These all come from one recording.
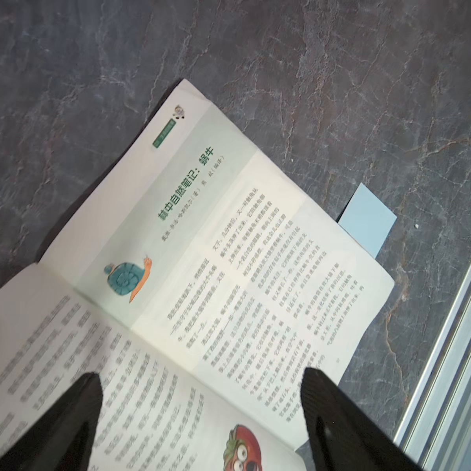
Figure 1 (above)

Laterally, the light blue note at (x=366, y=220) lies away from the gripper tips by 0.16m right.
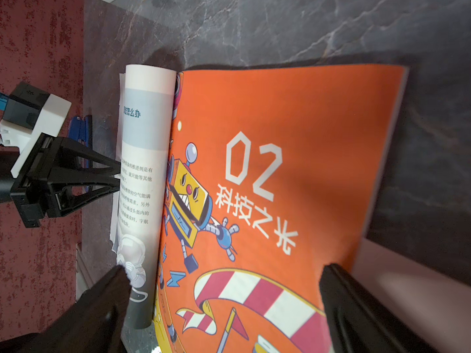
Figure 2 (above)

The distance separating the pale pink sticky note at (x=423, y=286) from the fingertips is 0.08m.
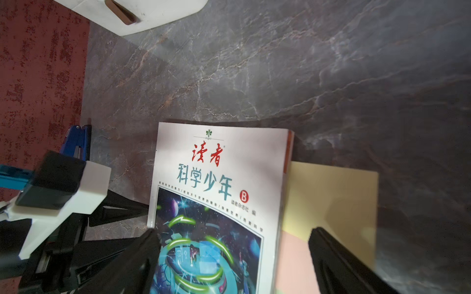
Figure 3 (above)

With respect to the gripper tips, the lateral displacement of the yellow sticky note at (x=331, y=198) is 0.07m right.
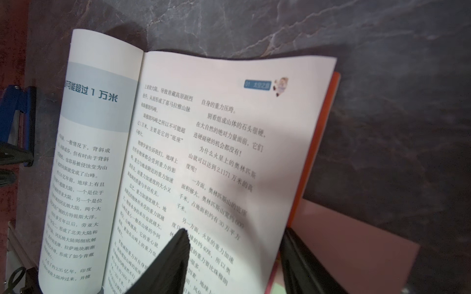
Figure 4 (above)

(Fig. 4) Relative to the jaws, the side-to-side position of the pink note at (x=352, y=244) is 0.07m right.
